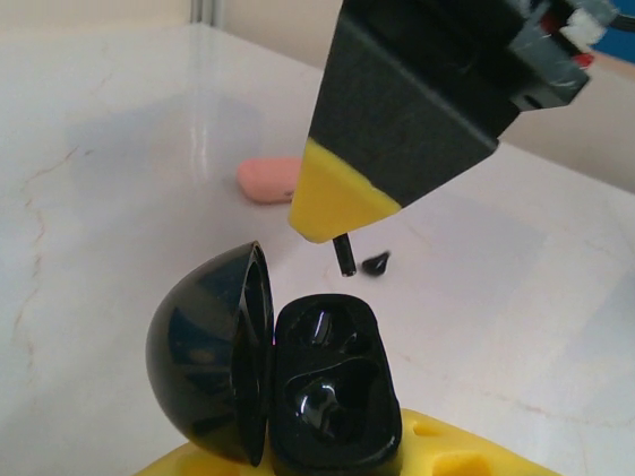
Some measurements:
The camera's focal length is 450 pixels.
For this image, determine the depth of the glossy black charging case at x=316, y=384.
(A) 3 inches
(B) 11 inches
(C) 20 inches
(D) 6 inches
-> A
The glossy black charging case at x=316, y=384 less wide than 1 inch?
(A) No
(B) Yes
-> A
